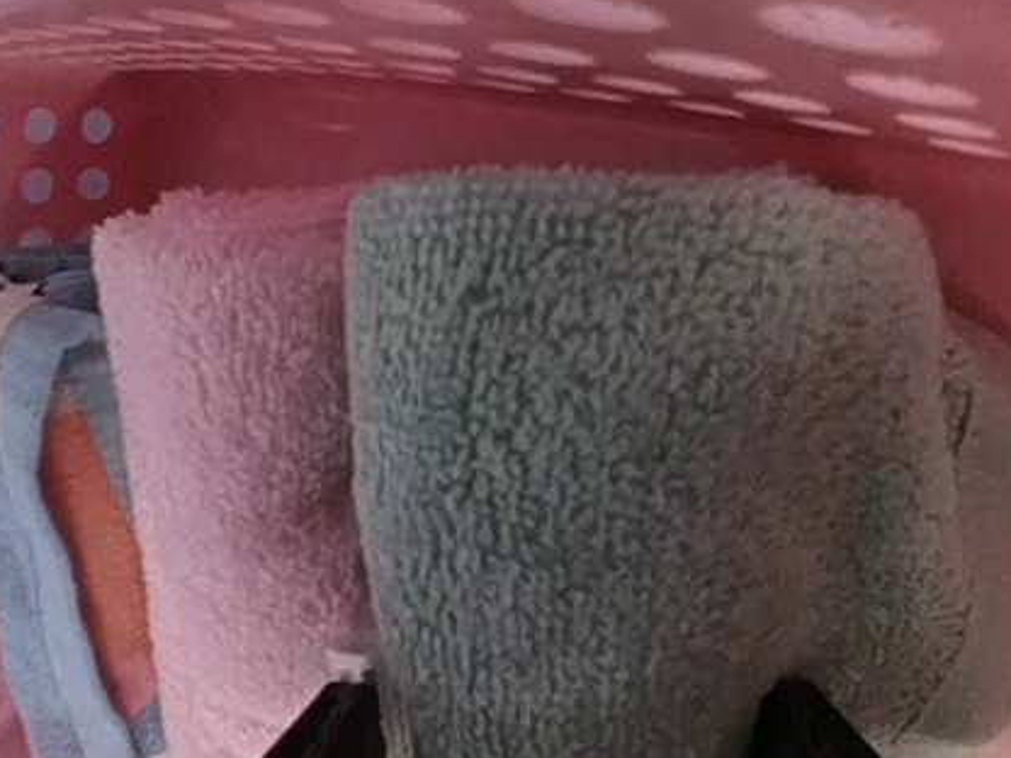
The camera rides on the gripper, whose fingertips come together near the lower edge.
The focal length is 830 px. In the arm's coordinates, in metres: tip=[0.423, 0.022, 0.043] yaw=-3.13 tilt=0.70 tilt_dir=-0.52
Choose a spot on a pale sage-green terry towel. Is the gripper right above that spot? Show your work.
Pale sage-green terry towel: pixel (652, 423)
Spot straight below the gripper: (568, 723)
Gap right in the image ≈ 0.013 m
Gap up in the image ≈ 0.043 m
Image right, in the arm's axes = (cos(yaw), sin(yaw)) = (cos(-3.13), sin(-3.13)) = (-1.000, -0.012)
Image up, in the arm's axes = (-sin(yaw), cos(yaw)) = (0.012, -1.000)
Move = gap right × image right + gap up × image up = 0.013 × (-1.000, -0.012) + 0.043 × (0.012, -1.000) = (-0.012, -0.043) m
Goal = tip + move = (0.423, 0.022) + (-0.012, -0.043) = (0.411, -0.021) m
Length of the move = √((-0.012)² + (-0.043)²) = 0.045 m
Lined up (within 0.02 m)? 0.045 ≥ 0.02, so no
